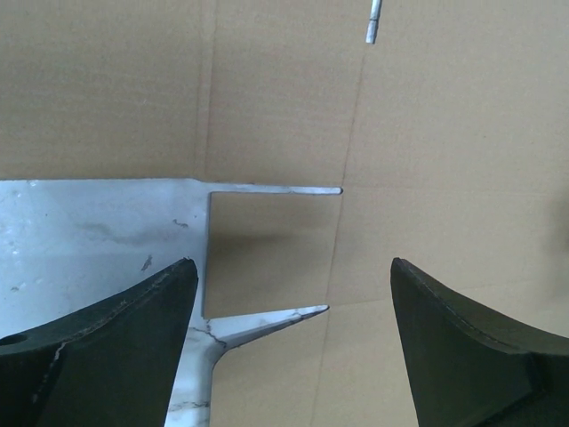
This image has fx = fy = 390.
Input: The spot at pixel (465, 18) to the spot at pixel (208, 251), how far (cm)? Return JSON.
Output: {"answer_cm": 15.2}
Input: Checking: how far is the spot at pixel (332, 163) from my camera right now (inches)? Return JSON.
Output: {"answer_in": 6.5}
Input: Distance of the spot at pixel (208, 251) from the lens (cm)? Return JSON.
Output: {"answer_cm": 15.5}
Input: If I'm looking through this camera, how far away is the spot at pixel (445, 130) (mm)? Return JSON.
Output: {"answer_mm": 182}
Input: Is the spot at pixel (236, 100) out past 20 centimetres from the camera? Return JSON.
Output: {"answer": false}
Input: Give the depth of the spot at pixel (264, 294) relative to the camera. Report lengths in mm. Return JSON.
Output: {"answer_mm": 171}
